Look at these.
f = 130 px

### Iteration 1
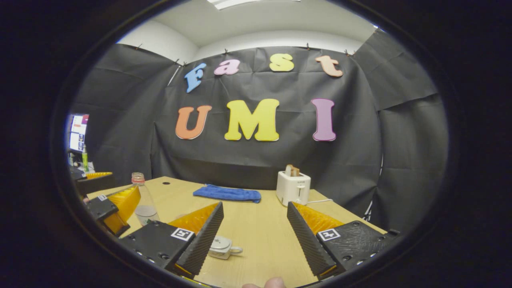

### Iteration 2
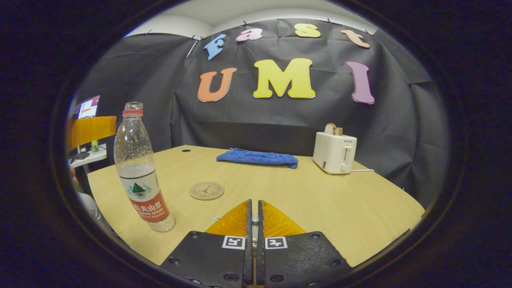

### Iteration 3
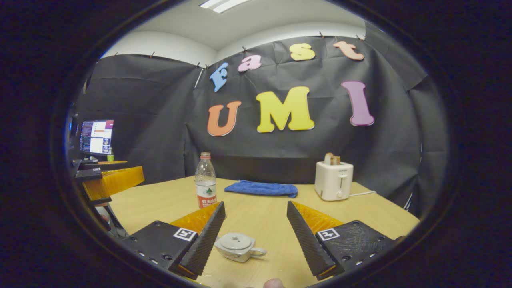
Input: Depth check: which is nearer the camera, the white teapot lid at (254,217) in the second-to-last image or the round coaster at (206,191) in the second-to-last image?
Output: The white teapot lid.
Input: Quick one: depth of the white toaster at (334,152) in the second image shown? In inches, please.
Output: 16.0 in.
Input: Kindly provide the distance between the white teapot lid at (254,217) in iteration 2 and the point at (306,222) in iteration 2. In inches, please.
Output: 6.0 in.
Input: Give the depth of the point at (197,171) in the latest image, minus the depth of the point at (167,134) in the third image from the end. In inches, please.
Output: -21.2 in.
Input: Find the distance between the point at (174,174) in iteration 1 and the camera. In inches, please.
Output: 32.9 in.
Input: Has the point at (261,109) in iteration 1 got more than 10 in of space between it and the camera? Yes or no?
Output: Yes.
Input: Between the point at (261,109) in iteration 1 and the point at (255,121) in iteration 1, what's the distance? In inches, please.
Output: 3.9 in.
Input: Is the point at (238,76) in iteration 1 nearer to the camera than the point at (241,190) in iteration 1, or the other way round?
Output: The point at (241,190) in iteration 1.
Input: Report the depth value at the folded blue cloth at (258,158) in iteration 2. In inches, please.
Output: 21.9 in.
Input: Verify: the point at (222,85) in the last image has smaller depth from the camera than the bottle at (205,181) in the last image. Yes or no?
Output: No.
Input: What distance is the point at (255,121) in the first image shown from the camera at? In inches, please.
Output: 31.2 in.
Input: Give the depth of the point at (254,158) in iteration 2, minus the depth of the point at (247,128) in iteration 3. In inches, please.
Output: -11.0 in.
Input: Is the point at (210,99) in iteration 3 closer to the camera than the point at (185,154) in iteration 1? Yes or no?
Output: No.
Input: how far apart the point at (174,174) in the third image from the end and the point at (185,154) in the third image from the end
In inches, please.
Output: 9.0 in.
